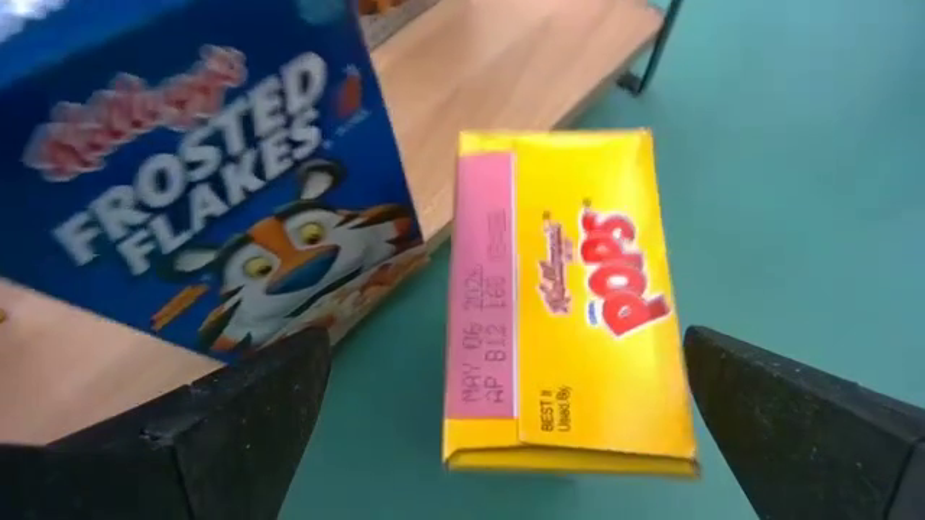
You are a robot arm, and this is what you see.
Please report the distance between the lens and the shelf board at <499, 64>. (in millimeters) 217 millimetres
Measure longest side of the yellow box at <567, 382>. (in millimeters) 67 millimetres
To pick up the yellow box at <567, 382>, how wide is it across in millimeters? 41 millimetres
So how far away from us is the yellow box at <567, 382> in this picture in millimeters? 80 millimetres
